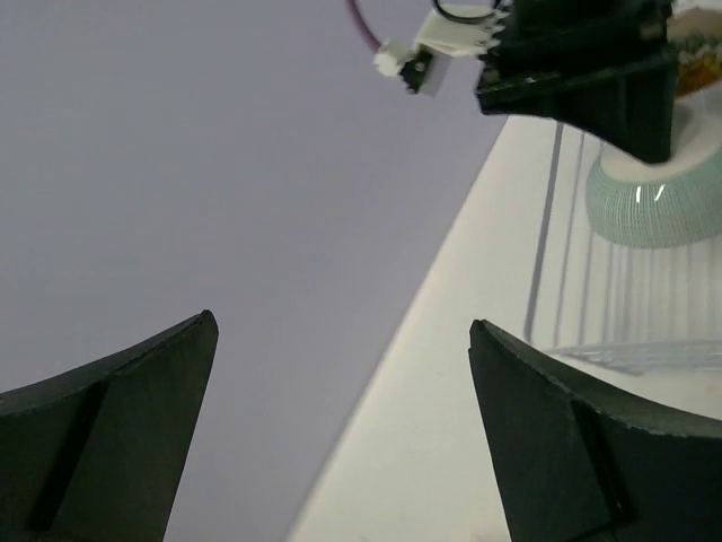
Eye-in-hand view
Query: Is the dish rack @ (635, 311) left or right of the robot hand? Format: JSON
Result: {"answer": "right"}
